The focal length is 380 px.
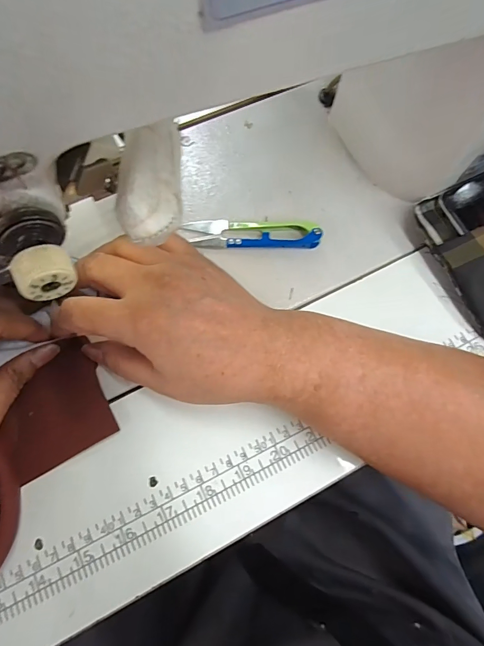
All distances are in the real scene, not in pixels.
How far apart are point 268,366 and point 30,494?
0.160 m

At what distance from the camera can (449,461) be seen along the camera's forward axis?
19.4 cm

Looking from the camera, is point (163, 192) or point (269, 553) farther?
point (269, 553)

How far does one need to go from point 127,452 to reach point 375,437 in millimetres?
145

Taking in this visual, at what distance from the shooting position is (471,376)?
0.208 m

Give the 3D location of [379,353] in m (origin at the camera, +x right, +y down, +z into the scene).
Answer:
(0.075, 0.017, 0.209)

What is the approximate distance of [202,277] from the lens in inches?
9.05

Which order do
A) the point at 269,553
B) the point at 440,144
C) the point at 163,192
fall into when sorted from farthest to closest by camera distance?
the point at 269,553
the point at 440,144
the point at 163,192

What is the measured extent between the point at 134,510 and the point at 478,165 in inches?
12.72

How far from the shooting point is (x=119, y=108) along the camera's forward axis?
0.117 metres

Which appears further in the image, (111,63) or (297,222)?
(297,222)

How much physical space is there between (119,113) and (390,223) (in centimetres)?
23.1

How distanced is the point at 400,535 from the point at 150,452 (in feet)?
0.866

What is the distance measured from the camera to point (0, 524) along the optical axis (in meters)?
0.210

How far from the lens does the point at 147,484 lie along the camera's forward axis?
22.9cm

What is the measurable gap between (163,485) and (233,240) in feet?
0.557

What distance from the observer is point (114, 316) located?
0.207 m

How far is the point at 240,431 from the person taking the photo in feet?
0.793

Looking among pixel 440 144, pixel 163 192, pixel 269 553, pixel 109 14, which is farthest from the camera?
pixel 269 553

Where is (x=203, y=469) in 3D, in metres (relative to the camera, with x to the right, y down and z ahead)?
(-0.024, 0.089, 0.233)

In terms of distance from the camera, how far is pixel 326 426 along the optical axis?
20.5 centimetres

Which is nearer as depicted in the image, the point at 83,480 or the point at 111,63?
the point at 111,63

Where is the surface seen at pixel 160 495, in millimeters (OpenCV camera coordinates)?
(-48, 102, 228)
